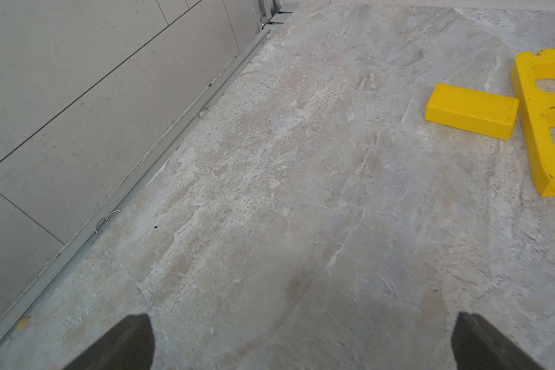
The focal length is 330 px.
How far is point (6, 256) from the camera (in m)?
0.26
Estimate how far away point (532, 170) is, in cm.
20.9
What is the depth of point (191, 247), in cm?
21.7
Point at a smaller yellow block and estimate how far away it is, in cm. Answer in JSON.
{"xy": [480, 112], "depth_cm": 23.5}
